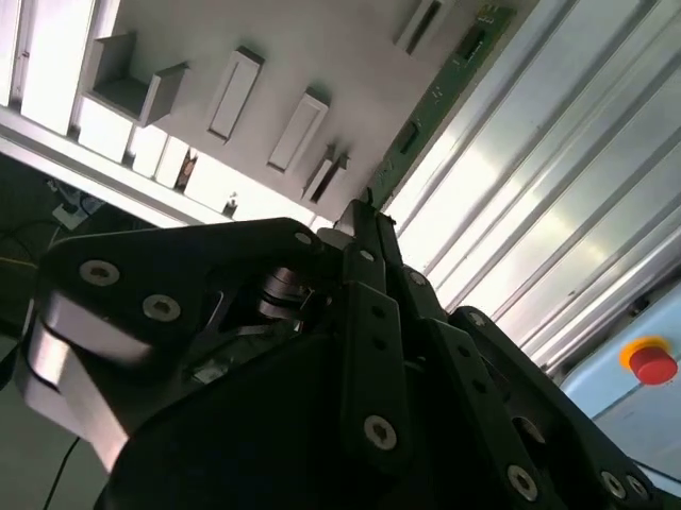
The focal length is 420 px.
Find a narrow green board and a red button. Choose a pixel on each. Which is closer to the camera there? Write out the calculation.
Narrow green board: pixel (412, 128), depth ≈ 16.7 cm
Red button: pixel (651, 363), depth ≈ 31.5 cm
Comparison: 16.7 < 31.5
Closer to the camera: narrow green board
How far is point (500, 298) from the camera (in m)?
0.354
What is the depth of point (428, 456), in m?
0.074
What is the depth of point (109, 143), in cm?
29.8
